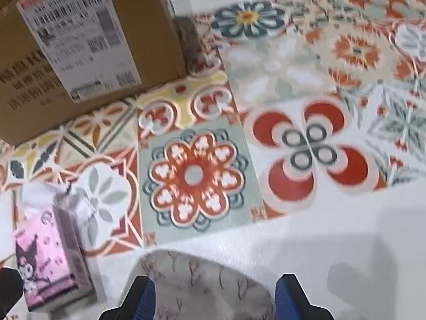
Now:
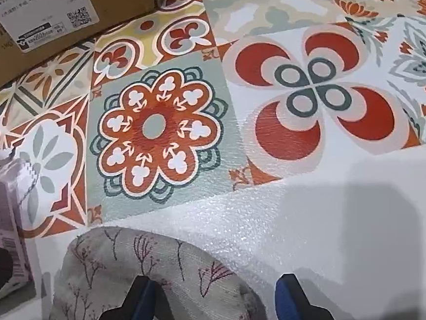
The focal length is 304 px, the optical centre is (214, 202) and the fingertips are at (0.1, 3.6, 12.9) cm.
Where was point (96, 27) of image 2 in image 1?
[138, 87]
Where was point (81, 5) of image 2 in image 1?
[127, 68]
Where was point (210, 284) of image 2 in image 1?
[246, 290]
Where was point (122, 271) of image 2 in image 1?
[176, 280]
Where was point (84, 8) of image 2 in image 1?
[130, 71]
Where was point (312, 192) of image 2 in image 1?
[309, 224]
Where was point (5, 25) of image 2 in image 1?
[62, 79]
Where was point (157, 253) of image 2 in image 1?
[204, 268]
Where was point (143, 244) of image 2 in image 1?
[195, 261]
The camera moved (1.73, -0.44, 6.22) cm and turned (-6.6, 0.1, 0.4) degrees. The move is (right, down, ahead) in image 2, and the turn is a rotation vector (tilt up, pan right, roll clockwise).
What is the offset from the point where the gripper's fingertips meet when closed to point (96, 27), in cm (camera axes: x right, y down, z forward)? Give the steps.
In image 1: (138, 87)
Lens distortion: too large to triangulate
Depth by eye ≈ 19.7 cm
Right of the camera ≈ -9.3 cm
Down from the camera ≈ -13.7 cm
From the fingertips = (right, down, depth) - fingertips = (-9.3, -13.7, 19.7) - (0.1, 3.6, 12.9) = (-9.4, -17.3, 6.8) cm
Between the fingers? no
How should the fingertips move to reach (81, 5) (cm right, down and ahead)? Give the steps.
In image 1: (127, 68)
Lens distortion: too large to triangulate
Depth by eye ≈ 17.3 cm
Right of the camera ≈ -9.8 cm
Down from the camera ≈ -14.5 cm
From the fingertips = (right, down, depth) - fingertips = (-9.8, -14.5, 17.3) - (0.1, 3.6, 12.9) = (-9.9, -18.1, 4.4) cm
Between the fingers? no
